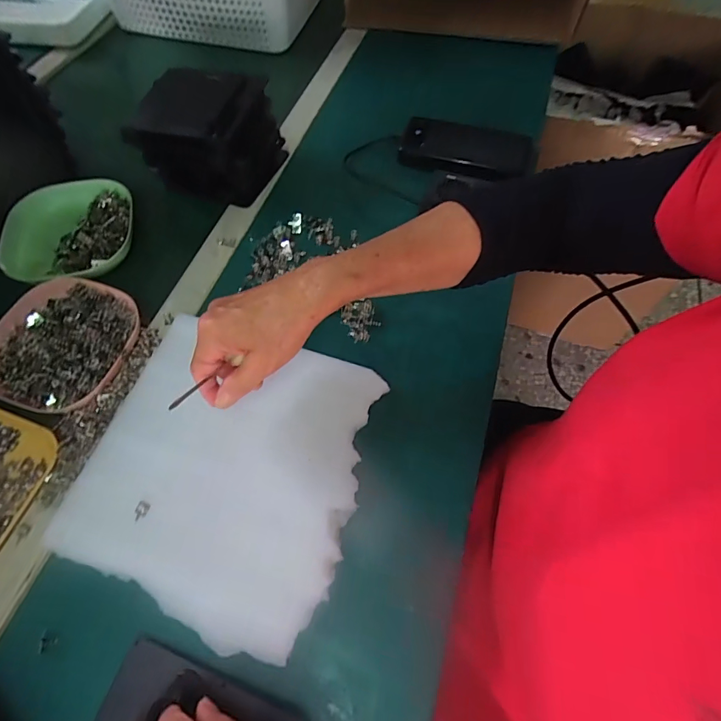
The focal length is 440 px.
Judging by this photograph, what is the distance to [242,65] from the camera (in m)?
0.705

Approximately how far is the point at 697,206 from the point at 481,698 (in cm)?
35.6

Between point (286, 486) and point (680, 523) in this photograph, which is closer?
point (680, 523)

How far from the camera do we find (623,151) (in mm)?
788

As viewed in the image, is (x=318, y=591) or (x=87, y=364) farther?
(x=87, y=364)

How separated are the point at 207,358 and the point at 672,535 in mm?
278

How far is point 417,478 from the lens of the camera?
1.231ft

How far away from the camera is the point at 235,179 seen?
46.8cm

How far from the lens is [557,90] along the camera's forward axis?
1.058 m

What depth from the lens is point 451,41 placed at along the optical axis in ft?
2.219

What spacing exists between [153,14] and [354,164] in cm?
46.2

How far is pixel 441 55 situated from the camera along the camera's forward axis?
0.689 meters

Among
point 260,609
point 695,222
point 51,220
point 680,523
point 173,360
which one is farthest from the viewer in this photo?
point 51,220

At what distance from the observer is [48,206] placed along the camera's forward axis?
48.1cm

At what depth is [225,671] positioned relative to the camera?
30.0cm

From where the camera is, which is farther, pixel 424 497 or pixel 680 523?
pixel 424 497

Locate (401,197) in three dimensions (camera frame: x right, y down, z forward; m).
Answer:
(0.044, -0.188, 0.494)

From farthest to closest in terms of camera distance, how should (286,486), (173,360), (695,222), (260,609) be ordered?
1. (173,360)
2. (286,486)
3. (260,609)
4. (695,222)

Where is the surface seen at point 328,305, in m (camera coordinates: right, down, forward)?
(-0.024, -0.039, 0.300)

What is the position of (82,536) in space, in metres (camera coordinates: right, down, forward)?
(-0.213, 0.134, 0.322)

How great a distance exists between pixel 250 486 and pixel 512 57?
755mm

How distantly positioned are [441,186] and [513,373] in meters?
0.846

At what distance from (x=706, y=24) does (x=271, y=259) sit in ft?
3.693
